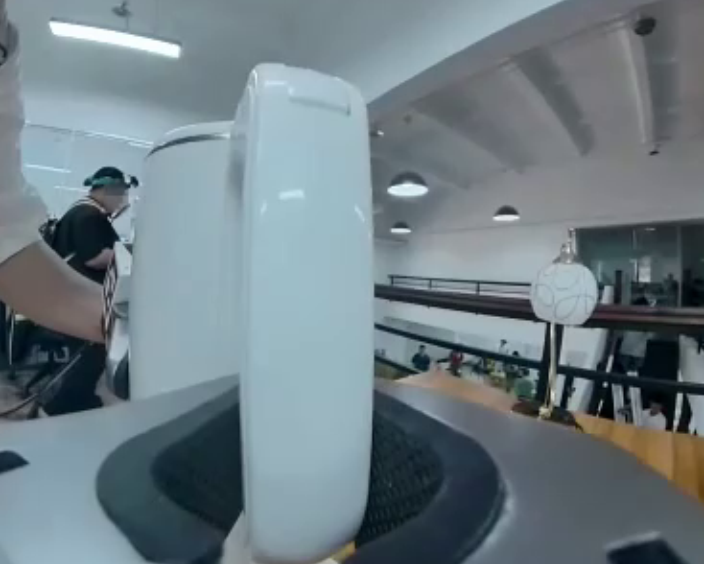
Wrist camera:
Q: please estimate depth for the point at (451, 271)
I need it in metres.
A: I'd say 6.335 m.
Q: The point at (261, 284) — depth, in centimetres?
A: It's roughly 6.9 cm from the lens.
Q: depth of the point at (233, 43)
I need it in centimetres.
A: I'd estimate 237.0 cm.
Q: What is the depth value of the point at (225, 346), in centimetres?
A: I'd say 11.4 cm.
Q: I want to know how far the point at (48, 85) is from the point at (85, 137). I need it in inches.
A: Roughly 36.0 in in a straight line.
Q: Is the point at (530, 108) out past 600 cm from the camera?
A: no
